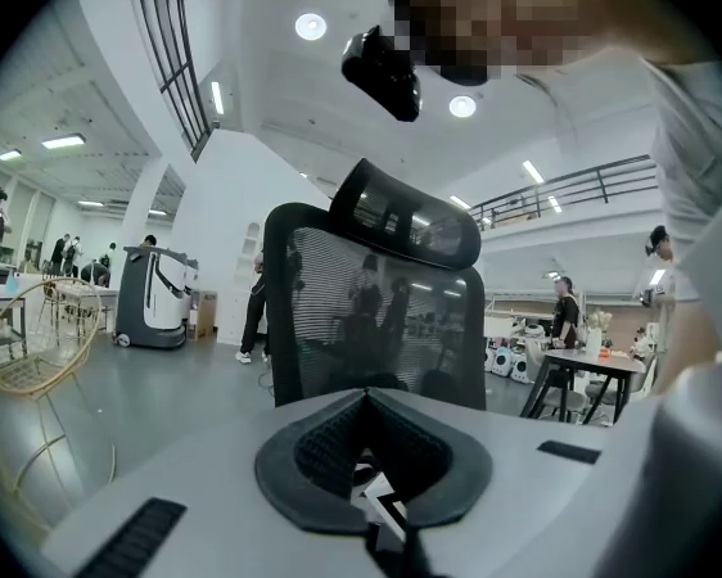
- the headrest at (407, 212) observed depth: 0.36 meters.
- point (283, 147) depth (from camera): 5.65 meters.
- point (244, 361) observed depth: 1.83 meters.
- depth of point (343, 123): 4.60 meters.
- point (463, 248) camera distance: 0.37 meters.
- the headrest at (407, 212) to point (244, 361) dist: 2.19 meters.
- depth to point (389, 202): 0.34 meters.
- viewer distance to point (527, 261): 3.39 meters.
